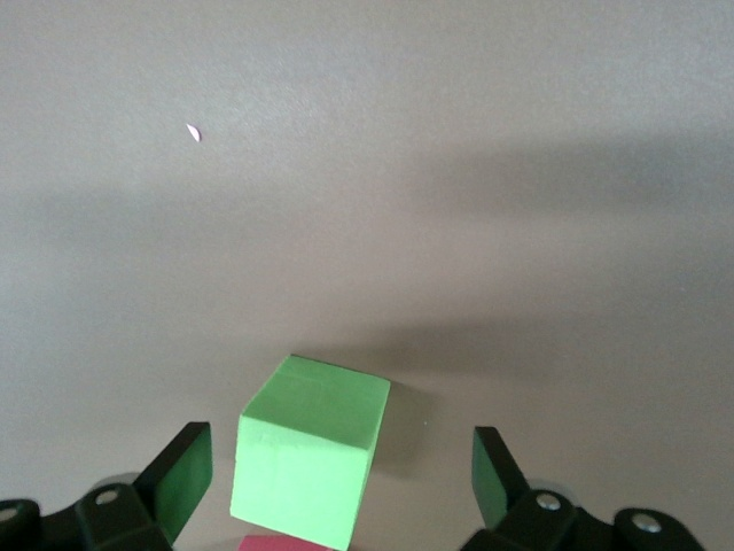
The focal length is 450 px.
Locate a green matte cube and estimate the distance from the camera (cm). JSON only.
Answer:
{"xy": [310, 448], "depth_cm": 19.2}

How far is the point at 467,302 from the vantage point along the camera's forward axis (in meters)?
0.226

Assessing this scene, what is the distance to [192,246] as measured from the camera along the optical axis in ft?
0.772

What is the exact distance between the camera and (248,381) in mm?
256

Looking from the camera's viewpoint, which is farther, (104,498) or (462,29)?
(462,29)

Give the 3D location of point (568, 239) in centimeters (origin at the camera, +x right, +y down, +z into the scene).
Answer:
(9.4, -2.0, 21.0)

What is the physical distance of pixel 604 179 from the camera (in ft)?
0.657

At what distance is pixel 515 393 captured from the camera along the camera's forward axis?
0.237 m

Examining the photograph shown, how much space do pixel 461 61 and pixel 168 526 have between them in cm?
20.2

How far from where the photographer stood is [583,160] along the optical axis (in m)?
0.199

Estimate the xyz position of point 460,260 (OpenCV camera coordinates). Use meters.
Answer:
(0.044, -0.010, 0.220)

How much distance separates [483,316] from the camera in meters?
0.227

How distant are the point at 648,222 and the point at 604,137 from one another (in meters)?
0.045

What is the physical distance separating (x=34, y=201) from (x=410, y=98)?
8.15 inches

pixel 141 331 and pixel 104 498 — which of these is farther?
pixel 141 331

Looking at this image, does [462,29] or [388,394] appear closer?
[462,29]

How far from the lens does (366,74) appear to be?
0.654 ft

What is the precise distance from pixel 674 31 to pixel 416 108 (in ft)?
0.355
